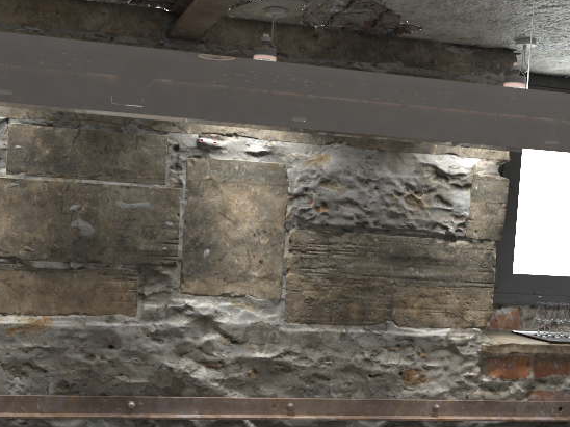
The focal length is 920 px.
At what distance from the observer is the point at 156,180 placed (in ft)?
10.2

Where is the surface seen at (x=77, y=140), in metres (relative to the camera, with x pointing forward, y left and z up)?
(3.03, 0.68, 0.24)

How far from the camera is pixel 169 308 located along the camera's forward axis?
122 inches

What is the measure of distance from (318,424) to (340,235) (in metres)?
0.68

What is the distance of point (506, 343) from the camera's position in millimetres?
3461

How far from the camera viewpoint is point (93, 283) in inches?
120

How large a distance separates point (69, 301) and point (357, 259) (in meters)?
1.02

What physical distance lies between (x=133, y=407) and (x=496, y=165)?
1595 mm

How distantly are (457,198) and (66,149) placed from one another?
1.41 m

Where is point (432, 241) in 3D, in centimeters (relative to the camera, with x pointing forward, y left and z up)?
(339, -54, -10)

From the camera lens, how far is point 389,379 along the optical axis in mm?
3336

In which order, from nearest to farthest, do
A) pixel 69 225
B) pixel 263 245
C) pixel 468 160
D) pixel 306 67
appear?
pixel 306 67
pixel 69 225
pixel 263 245
pixel 468 160

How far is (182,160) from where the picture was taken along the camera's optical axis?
3.13 metres

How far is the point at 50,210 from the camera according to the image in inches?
118

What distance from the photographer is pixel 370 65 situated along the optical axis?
3321 mm

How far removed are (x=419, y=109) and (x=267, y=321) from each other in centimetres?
164

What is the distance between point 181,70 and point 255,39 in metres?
1.65

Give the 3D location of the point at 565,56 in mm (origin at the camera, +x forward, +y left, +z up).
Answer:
(3533, -1045, 583)

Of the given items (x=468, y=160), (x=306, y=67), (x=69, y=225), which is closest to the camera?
(x=306, y=67)

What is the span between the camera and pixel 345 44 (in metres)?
3.30

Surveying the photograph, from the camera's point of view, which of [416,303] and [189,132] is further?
[416,303]

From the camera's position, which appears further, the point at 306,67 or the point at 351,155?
the point at 351,155

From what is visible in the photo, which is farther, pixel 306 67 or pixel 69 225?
pixel 69 225
